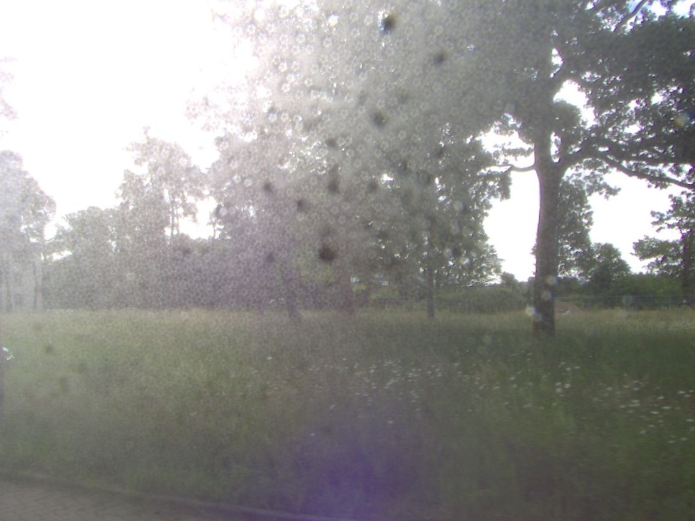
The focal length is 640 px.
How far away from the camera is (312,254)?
35737 millimetres

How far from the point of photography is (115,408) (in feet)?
19.6

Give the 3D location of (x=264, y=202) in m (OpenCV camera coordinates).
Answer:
(-3.92, -2.61, 29.66)

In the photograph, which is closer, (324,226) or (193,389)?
(193,389)

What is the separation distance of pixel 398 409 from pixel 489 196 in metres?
19.0

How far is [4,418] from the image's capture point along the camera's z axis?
5995 mm

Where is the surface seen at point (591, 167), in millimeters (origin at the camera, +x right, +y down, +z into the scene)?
(8632, -3170, 24337)

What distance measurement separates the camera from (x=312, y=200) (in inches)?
1431

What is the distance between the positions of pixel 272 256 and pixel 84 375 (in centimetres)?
2258

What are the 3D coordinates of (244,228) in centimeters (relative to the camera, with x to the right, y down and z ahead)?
(-494, -149, 3005)

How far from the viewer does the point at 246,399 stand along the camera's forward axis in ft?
18.0

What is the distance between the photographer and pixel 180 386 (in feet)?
20.5

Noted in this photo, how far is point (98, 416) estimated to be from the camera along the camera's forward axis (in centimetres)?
582

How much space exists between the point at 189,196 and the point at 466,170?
55.6 metres

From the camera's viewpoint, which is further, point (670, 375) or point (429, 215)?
point (429, 215)

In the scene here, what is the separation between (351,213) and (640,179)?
1949 centimetres

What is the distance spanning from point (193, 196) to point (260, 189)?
140ft

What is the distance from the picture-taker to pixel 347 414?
19.7 feet

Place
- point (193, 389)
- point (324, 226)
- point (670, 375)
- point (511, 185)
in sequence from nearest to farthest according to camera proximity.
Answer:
point (193, 389) → point (670, 375) → point (511, 185) → point (324, 226)

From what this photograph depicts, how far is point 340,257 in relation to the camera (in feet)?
123

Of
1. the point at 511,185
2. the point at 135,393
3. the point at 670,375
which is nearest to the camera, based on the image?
the point at 135,393

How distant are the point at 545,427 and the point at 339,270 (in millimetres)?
31633
